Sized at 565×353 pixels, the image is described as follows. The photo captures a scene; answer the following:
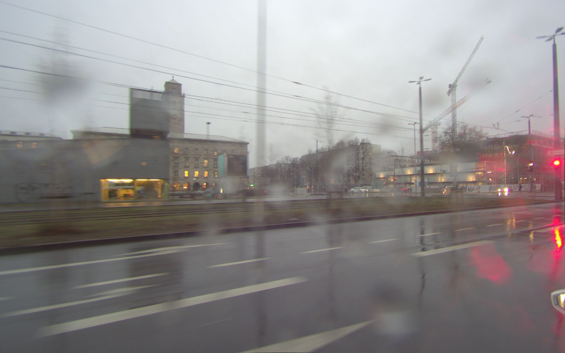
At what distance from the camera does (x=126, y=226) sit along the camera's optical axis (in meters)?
9.53

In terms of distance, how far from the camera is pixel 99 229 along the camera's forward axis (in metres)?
9.08

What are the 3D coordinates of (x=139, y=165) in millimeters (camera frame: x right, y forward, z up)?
(-18133, 36057, 1526)

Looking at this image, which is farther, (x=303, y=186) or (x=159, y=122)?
(x=303, y=186)

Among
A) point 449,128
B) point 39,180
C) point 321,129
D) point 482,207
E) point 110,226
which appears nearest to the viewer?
point 110,226

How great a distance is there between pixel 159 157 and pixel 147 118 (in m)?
4.99

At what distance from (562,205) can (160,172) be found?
42.2 m

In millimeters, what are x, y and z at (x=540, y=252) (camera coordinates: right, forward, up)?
(23404, 26476, -6501)

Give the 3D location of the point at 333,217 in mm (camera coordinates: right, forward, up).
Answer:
(1881, 11106, -1445)

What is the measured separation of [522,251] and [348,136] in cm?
2525

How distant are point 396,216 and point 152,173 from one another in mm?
32412

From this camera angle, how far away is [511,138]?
27.8 meters

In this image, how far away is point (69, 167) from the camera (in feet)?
107

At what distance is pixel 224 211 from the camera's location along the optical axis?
49.2ft

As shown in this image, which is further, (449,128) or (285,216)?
(449,128)

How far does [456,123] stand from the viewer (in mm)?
18619

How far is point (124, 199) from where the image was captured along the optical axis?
35195mm

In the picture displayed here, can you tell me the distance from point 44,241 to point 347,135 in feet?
37.5

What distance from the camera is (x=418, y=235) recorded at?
27.2 feet

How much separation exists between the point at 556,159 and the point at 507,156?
3.51m

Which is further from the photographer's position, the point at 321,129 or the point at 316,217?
the point at 321,129

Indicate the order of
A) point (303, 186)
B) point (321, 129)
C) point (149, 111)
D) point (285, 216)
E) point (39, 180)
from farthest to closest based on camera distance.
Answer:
point (303, 186), point (149, 111), point (39, 180), point (321, 129), point (285, 216)

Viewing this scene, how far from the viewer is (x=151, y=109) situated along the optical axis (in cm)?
3694
